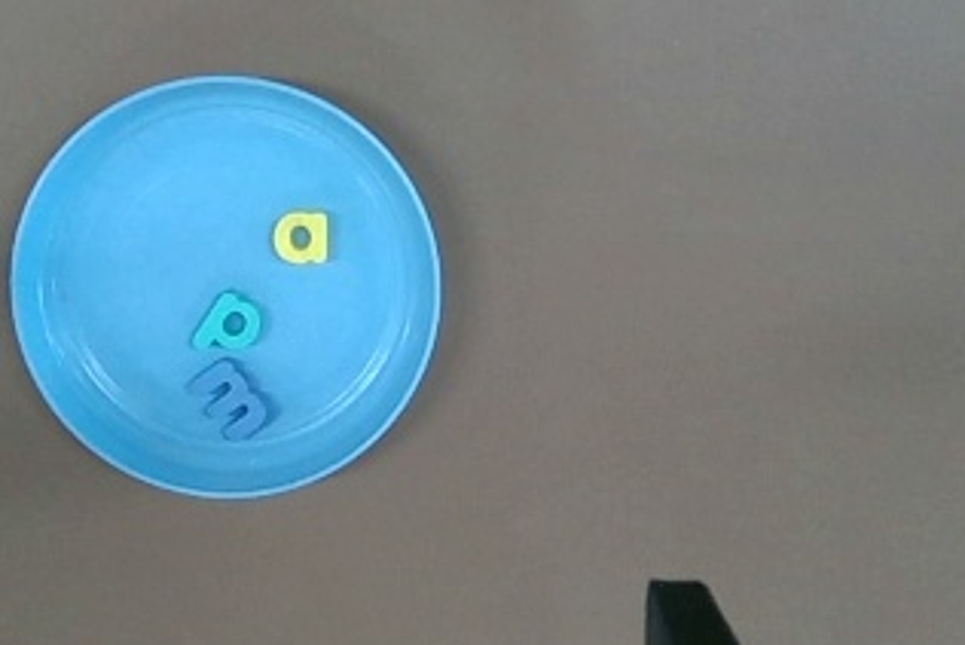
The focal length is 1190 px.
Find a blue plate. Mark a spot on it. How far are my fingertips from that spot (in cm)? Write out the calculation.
Where the fingertips would meet: at (301, 607), depth ≈ 16.4 cm
Blue plate: at (227, 261), depth ≈ 56.2 cm
Forward = object depth - fingertip depth = 56.2 - 16.4 = 39.8 cm
Right of the fingertips ≈ -6.0 cm
Down from the fingertips ≈ -1.4 cm
Straight-line distance = √(forward² + right² + down²) = √(39.8² + (-6.0)² + (-1.4)²) = 40.3 cm
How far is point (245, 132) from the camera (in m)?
0.55
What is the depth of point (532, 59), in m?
0.56
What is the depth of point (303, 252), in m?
0.56
